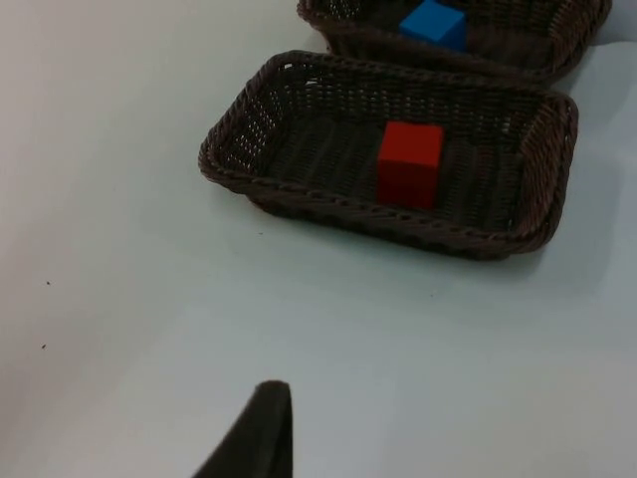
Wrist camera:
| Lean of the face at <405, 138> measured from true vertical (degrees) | 89 |
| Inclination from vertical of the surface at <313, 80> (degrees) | 22 |
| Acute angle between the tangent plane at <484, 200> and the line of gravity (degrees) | 88 |
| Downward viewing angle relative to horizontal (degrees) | 48 |
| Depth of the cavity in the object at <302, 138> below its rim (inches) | 2 |
